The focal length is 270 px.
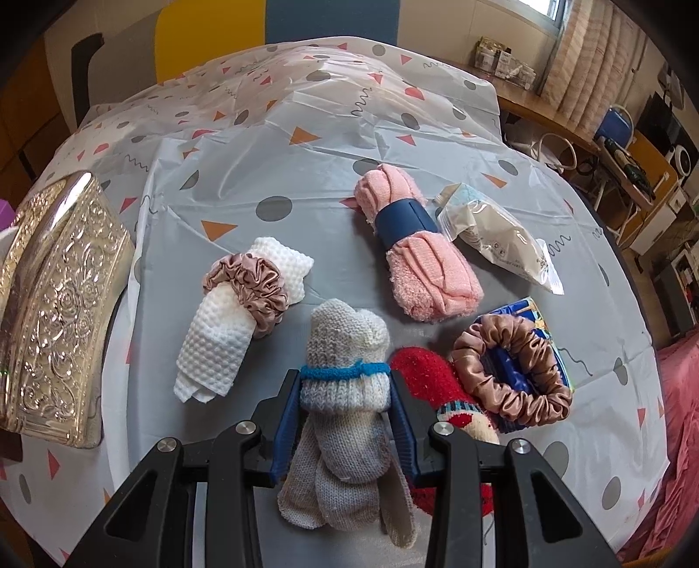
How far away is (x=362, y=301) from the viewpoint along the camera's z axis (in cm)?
17.4

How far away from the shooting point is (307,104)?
0.24 meters

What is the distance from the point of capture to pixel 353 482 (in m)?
0.09

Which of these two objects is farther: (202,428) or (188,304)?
(188,304)

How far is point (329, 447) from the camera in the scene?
9.7 cm

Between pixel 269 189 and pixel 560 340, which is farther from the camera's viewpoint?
pixel 269 189

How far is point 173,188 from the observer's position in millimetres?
210

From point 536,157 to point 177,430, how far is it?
965 millimetres

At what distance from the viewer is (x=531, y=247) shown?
0.16 meters

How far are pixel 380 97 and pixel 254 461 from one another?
39.1cm

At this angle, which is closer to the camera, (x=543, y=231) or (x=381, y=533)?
(x=381, y=533)

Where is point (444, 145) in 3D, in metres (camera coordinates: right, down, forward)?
(0.128, -0.203, 0.280)

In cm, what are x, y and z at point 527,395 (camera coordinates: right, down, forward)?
(9.5, 4.7, 10.9)

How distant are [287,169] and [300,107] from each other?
0.288 feet

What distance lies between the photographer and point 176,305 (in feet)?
0.54

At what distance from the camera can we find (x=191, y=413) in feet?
0.43

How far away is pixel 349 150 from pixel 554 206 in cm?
26.3

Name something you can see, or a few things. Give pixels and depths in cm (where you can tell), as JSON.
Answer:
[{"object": "plastic sachet", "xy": [493, 236], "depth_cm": 16.4}, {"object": "red sock", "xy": [432, 385], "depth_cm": 12.5}, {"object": "embossed gold lid", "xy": [57, 310]}, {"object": "grey knitted gloves", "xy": [344, 393], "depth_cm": 9.9}, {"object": "pink towel roll", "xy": [419, 266], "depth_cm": 15.0}, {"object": "brown scrunchie", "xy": [511, 372], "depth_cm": 12.1}]
